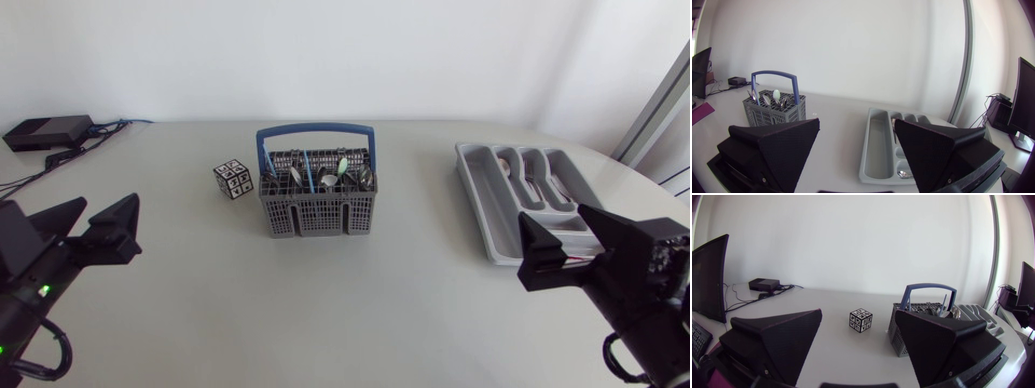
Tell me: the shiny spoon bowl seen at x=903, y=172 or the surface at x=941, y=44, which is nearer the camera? The shiny spoon bowl seen at x=903, y=172
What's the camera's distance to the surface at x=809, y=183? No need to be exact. Approx. 209 mm
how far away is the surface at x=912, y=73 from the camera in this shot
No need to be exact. Approx. 745 mm
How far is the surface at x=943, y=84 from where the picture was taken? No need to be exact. Approx. 747 mm
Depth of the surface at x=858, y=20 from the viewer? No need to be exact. Approx. 672 mm
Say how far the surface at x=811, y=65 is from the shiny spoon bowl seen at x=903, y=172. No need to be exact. Approx. 779 mm
